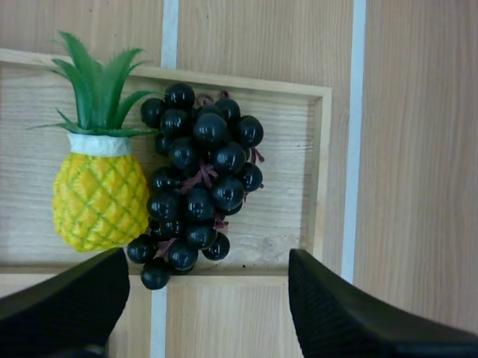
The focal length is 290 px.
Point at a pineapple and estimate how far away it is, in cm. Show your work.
Pixel: (100, 189)
Edges: (91, 249), (99, 62)
Size in pixels = sqrt((99 - 91)**2 + (249 - 62)**2) = 187 px
Actual size ~ 11.1 cm
Depth = focal length * actual size / size in pixels = 290 * 11.1 / 187 = 17.2 cm
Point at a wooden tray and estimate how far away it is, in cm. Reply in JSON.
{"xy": [281, 216], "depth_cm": 24.4}
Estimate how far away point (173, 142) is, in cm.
18.3
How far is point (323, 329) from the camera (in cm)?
7.9
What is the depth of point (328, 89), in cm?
23.0
